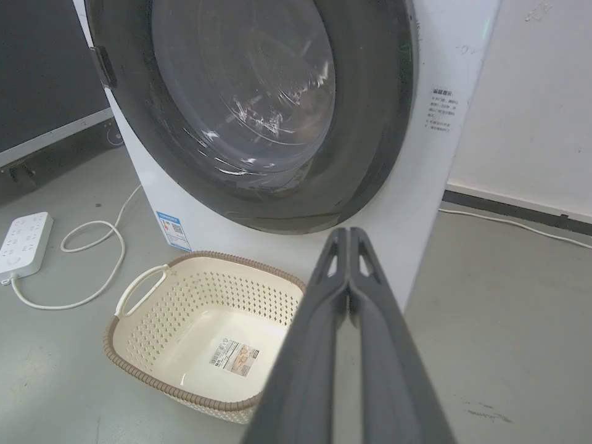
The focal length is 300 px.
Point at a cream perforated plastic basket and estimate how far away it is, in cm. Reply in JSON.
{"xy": [195, 338], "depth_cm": 60.9}
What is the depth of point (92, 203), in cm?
94.5
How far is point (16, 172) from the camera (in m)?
0.936
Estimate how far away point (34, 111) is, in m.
0.900
